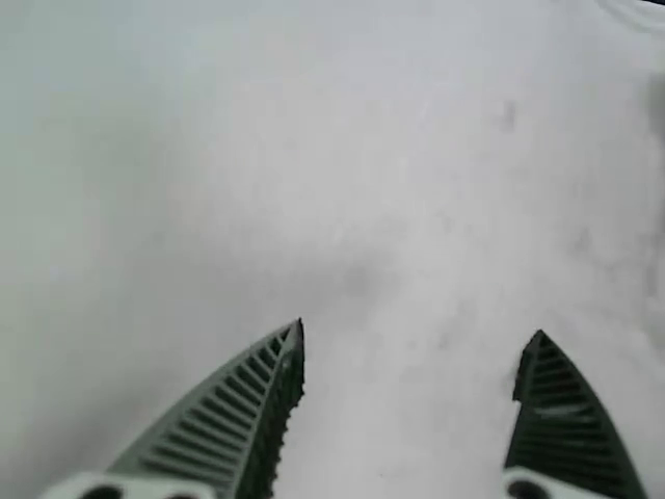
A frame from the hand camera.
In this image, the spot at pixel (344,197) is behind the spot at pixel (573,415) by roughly 112 mm.
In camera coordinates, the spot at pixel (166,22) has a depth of 242 mm.
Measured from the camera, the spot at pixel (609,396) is 173 mm away.
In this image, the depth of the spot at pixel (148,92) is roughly 226 mm.
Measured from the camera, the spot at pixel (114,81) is 229 mm away.
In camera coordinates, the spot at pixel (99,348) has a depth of 183 mm.
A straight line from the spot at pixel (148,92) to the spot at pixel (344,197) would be 110 mm long.
